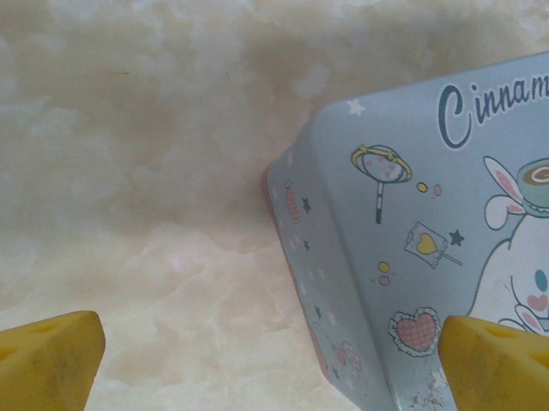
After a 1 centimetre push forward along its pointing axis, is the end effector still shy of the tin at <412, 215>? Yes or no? Yes.
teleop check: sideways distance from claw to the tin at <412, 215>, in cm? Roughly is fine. 5 centimetres right.
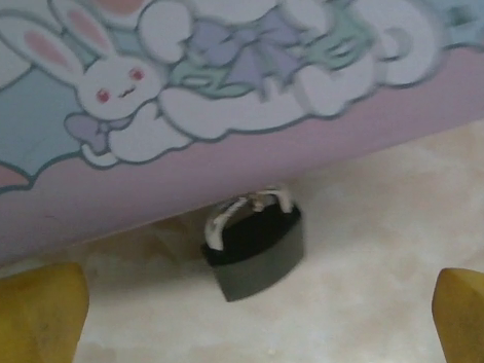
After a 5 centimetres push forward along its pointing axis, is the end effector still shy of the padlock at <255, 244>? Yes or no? No.
